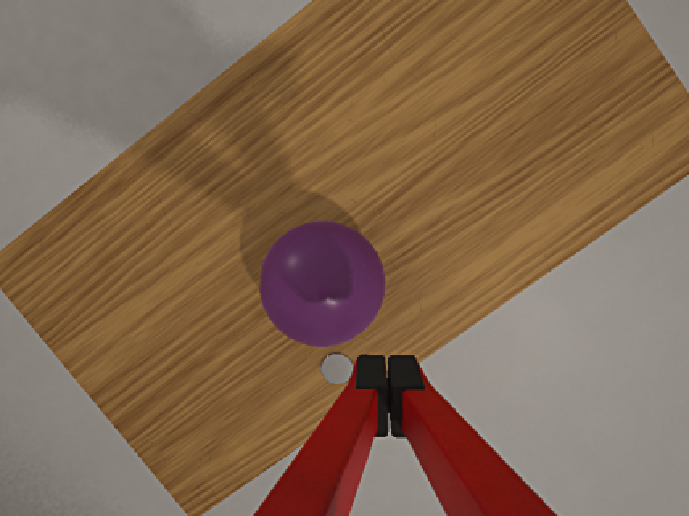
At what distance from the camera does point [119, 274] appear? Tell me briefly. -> The distance between the lens and point [119, 274] is 29.8cm.
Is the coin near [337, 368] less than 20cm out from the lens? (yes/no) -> no
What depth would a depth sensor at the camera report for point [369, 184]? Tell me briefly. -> The camera is separated from point [369, 184] by 28.1cm.
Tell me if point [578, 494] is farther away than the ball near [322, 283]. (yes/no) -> yes
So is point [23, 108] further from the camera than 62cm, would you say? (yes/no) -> no
